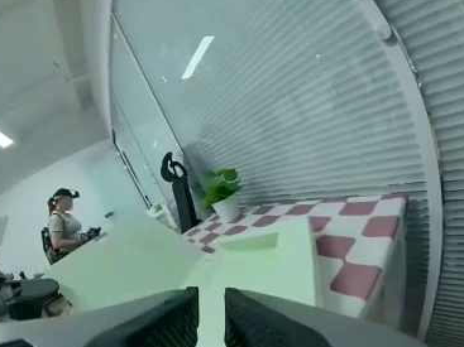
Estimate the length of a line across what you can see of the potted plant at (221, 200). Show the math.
Real size ≈ 19.9 cm
Edge pixels: (220, 218), (223, 169)
Apparent size = √((223 - 220)² + (218 - 169)²) = 49 px
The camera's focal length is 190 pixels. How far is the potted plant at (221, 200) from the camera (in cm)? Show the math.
Depth = focal length · real size / apparent size = 190 · 19.9 / 49 = 77.2 cm
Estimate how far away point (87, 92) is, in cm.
331.3
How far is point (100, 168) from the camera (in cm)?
372.0
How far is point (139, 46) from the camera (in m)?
0.988
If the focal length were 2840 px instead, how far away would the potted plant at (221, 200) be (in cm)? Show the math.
Depth = focal length · real size / apparent size = 2840 · 19.9 / 49 = 1153.4 cm
